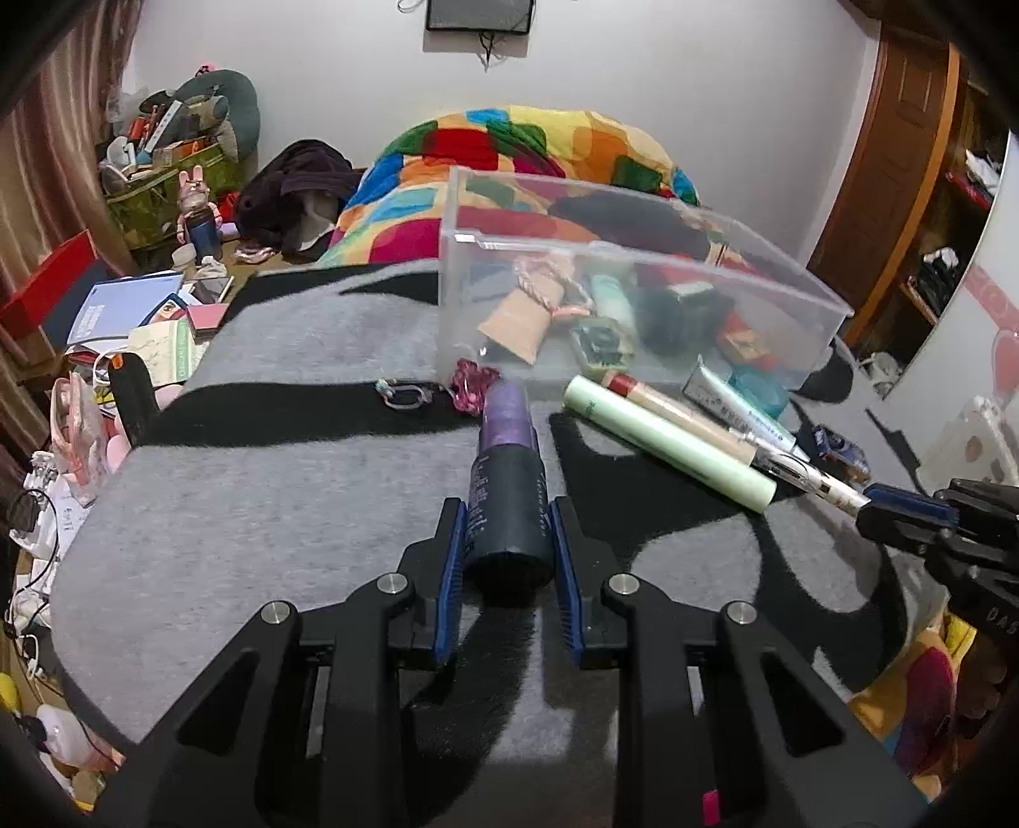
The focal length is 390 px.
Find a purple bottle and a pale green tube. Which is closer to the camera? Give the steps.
Purple bottle: pixel (507, 558), depth ≈ 9.8 cm
Pale green tube: pixel (628, 421), depth ≈ 16.5 cm
Depths: 9.8 < 16.5
Closer: purple bottle
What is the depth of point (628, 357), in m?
0.189
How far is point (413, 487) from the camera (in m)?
0.142
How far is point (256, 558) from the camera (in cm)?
10.8
